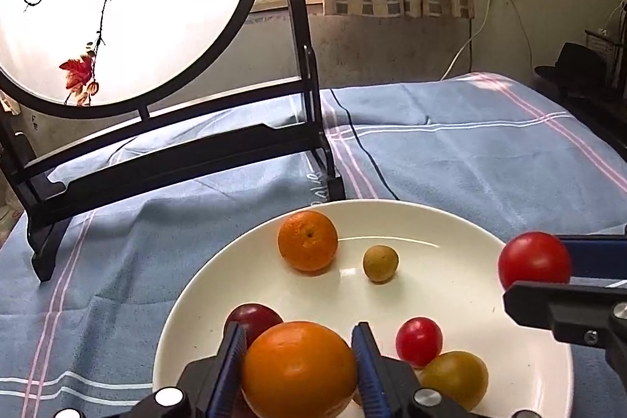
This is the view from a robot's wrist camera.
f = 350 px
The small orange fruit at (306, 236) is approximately 43 millimeters in width.
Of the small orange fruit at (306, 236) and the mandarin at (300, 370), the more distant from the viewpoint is the small orange fruit.
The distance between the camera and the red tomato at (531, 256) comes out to 103 millimeters.
